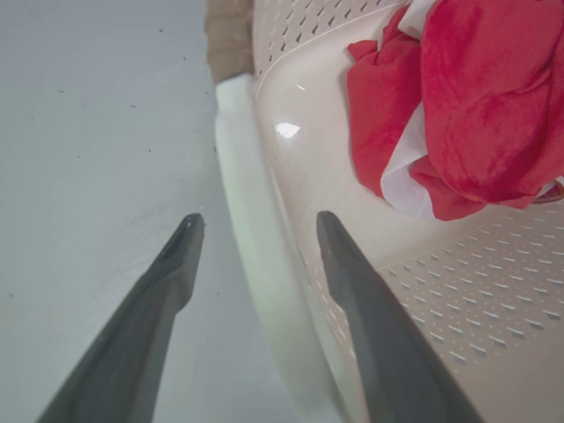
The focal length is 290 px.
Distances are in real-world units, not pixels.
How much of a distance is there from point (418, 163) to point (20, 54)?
322 mm

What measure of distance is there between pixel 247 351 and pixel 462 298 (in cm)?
18.9

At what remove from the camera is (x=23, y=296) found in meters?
0.242

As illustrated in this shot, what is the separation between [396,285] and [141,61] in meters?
0.270

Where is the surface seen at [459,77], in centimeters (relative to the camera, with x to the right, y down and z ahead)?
(10.6, -8.0, 17.1)

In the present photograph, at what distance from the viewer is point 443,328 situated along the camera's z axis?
0.192 meters

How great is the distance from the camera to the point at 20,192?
226mm

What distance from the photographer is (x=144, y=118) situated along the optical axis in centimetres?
22.6

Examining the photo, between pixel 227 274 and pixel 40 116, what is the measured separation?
20.2 cm

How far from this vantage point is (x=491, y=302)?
0.203 metres

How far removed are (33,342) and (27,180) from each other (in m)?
0.152

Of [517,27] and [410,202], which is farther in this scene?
[410,202]

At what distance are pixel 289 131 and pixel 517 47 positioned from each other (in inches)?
5.91

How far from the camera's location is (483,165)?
0.641ft

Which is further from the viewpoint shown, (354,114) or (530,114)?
(354,114)

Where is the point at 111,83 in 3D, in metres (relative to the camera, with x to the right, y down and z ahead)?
(-0.135, -0.102, 0.217)

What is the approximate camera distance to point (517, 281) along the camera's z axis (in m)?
0.213

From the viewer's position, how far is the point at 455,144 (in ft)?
0.625

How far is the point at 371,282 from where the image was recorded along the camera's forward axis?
7.1 cm

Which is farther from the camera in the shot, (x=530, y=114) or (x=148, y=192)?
(x=148, y=192)

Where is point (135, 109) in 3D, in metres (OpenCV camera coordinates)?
(-0.118, -0.082, 0.224)
